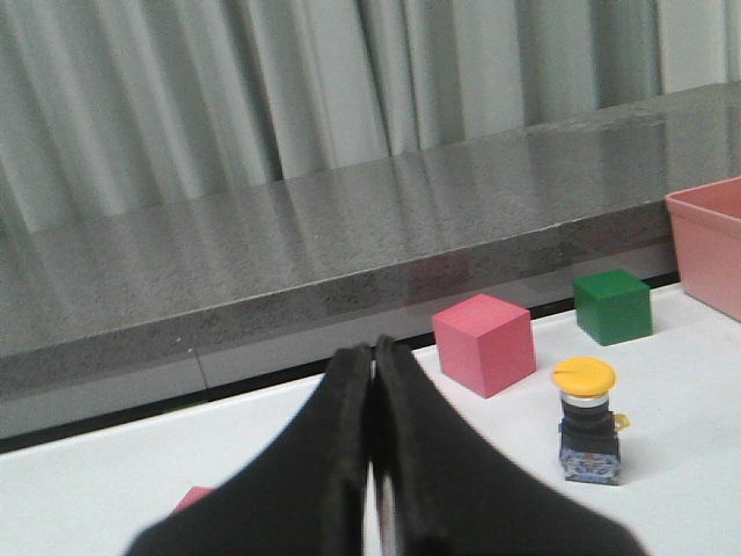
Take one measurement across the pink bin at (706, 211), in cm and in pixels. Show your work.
Actual size: about 11.2 cm
Edges: (703, 185), (703, 301)
Apparent size = 301 - 185 = 116 px
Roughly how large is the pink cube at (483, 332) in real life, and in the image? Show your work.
Actual size: about 8.8 cm
Edges: (475, 296), (496, 392)
Apparent size = sqrt((496 - 475)^2 + (392 - 296)^2) = 98 px
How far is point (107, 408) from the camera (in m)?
0.549
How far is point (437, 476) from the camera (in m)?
0.070
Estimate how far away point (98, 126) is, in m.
1.053
